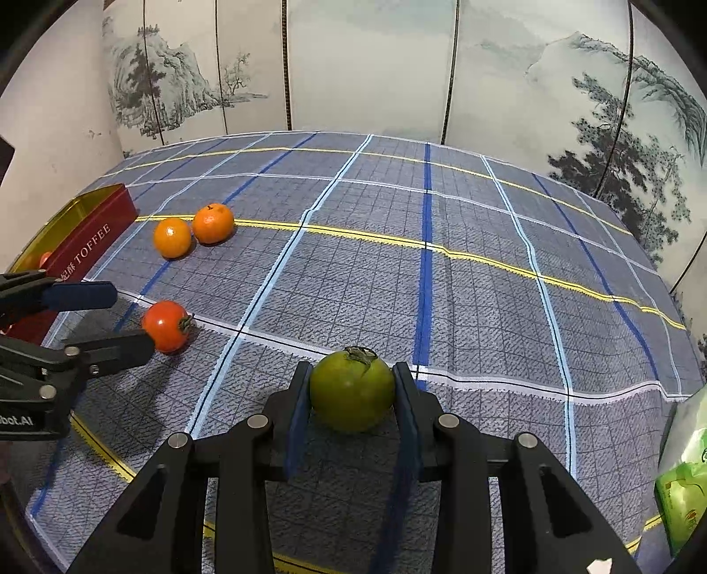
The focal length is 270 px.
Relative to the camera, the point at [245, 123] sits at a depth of 0.87 m.
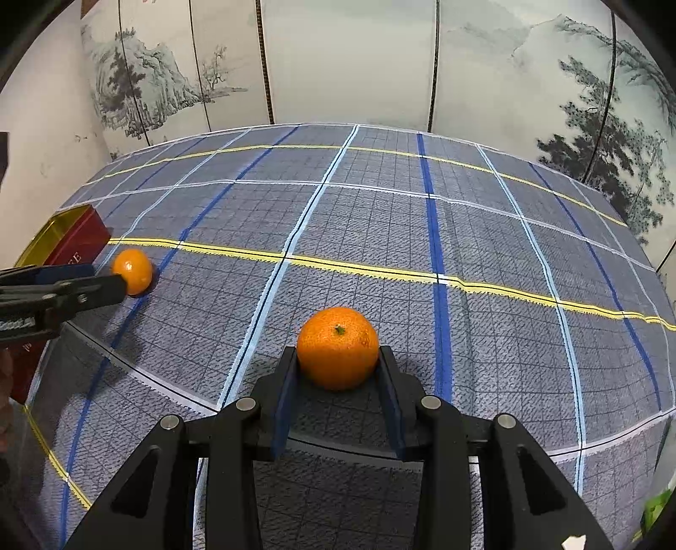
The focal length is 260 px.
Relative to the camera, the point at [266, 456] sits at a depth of 0.06 m.
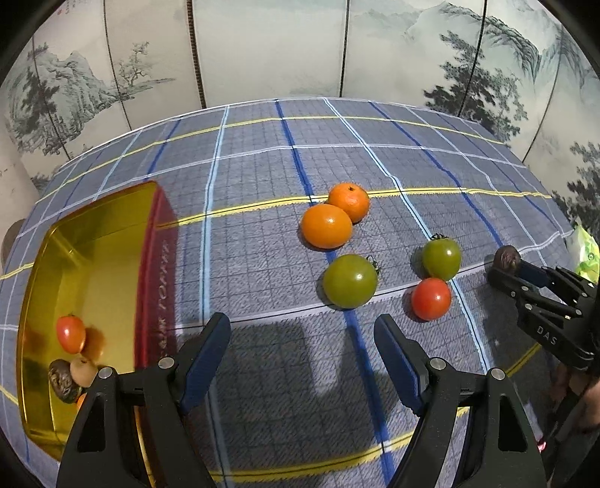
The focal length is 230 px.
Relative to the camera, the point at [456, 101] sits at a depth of 0.59 m.
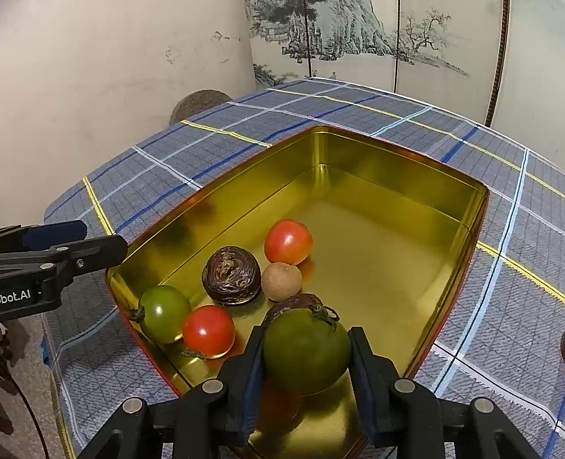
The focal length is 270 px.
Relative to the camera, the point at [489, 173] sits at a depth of 0.27 m.
